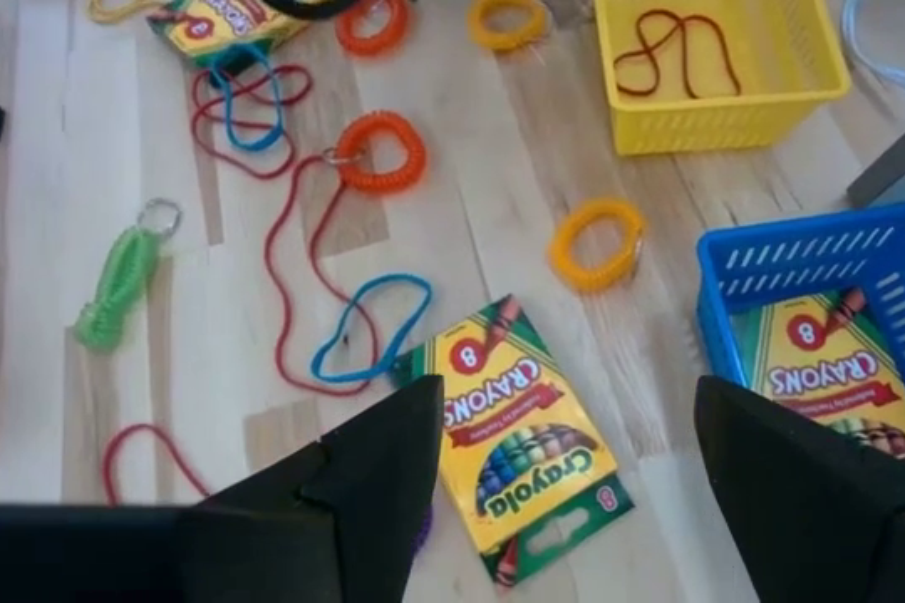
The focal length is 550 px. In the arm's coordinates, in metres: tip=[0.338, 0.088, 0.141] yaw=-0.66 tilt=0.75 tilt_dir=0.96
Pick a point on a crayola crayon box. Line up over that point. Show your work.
Crayola crayon box: at (527, 461)
Going straight down, the gripper lands at: (556, 468)
Error right in the picture: about -0.013 m
Error up in the picture: about 0.004 m
Picture right, in the arm's axes = (cos(yaw), sin(yaw)) = (cos(-0.66), sin(-0.66)) = (0.790, -0.613)
Picture up, in the arm's axes = (-sin(yaw), cos(yaw)) = (0.613, 0.790)
Move = error right * picture right + error up * picture up = -0.013 * (0.790, -0.613) + 0.004 * (0.613, 0.790) = (-0.008, 0.011) m
Goal = tip + move = (0.338, 0.088) + (-0.008, 0.011) = (0.330, 0.099) m
Distance to move = sqrt((-0.008)^2 + 0.011^2) = 0.014 m
Lined up before moving (within 0.02 m)? 0.014 < 0.02, so yes
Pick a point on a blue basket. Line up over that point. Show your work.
Blue basket: at (899, 250)
Going straight down, the gripper lands at: (556, 468)
Error right in the picture: about 0.157 m
Error up in the picture: about 0.091 m
Picture right, in the arm's axes = (cos(yaw), sin(yaw)) = (cos(-0.66), sin(-0.66)) = (0.790, -0.613)
Picture up, in the arm's axes = (-sin(yaw), cos(yaw)) = (0.613, 0.790)
Move = error right * picture right + error up * picture up = 0.157 * (0.790, -0.613) + 0.091 * (0.613, 0.790) = (0.180, -0.024) m
Goal = tip + move = (0.338, 0.088) + (0.180, -0.024) = (0.518, 0.064) m
Distance to move = sqrt(0.180^2 + (-0.024)^2) = 0.182 m
Lined up before moving (within 0.02 m)? 0.182 >= 0.02, so no
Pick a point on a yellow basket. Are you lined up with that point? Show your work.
Yellow basket: at (791, 72)
Going straight down, the gripper lands at: (556, 468)
Error right in the picture: about 0.135 m
Error up in the picture: about 0.208 m
Picture right, in the arm's axes = (cos(yaw), sin(yaw)) = (cos(-0.66), sin(-0.66)) = (0.790, -0.613)
Picture up, in the arm's axes = (-sin(yaw), cos(yaw)) = (0.613, 0.790)
Move = error right * picture right + error up * picture up = 0.135 * (0.790, -0.613) + 0.208 * (0.613, 0.790) = (0.234, 0.082) m
Goal = tip + move = (0.338, 0.088) + (0.234, 0.082) = (0.572, 0.170) m
Distance to move = sqrt(0.234^2 + 0.082^2) = 0.248 m
Lined up (within 0.02 m)? 0.248 >= 0.02, so no
